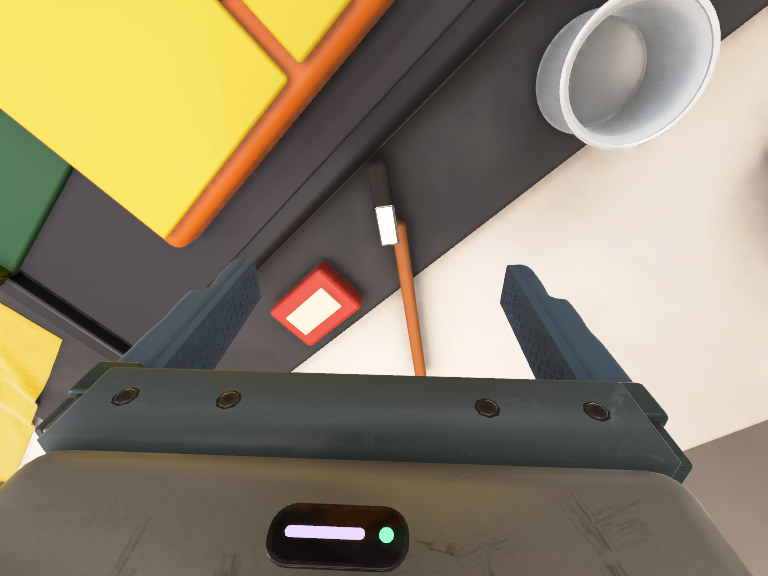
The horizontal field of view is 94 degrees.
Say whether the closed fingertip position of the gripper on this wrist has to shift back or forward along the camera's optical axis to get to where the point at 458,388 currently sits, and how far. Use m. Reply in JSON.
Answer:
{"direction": "back", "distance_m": 0.090}

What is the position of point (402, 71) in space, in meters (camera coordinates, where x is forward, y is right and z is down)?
(0.196, 0.010, -0.118)

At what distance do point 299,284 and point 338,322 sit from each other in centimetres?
4.3

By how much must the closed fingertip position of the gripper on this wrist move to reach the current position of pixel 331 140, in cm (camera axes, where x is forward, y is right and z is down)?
(5.3, -3.0, -8.6)

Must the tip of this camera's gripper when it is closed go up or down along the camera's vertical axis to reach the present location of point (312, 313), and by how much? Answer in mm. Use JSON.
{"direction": "down", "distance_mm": 23}

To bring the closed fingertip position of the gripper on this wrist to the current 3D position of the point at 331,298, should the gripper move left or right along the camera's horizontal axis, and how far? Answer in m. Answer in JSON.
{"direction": "left", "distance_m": 0.038}

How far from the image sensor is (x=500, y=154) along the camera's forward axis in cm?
23.4

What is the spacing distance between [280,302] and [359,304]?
0.209 feet

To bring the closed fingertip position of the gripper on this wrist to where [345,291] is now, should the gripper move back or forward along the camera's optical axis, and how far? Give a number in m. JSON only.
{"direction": "forward", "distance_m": 0.113}

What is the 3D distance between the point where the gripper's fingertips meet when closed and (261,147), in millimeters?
107

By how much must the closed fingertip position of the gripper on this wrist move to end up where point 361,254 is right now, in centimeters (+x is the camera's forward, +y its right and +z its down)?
(11.4, -1.5, -2.3)

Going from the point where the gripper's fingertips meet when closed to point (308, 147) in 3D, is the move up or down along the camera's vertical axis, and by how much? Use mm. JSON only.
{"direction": "up", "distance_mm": 83}

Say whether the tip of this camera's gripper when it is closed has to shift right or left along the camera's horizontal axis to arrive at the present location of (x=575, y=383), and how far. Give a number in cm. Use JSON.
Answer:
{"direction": "right", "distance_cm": 4.2}

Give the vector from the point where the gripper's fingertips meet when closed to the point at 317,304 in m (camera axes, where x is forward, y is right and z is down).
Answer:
(0.116, -0.050, 0.016)

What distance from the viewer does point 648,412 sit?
3.27 inches

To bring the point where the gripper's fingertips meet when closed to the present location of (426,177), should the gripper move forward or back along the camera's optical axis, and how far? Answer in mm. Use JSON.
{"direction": "forward", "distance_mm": 81}

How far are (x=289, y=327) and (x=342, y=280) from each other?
61mm

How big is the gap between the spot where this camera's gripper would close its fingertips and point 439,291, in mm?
142

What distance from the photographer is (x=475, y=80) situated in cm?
21.5

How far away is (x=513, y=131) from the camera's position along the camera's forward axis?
22.6 cm
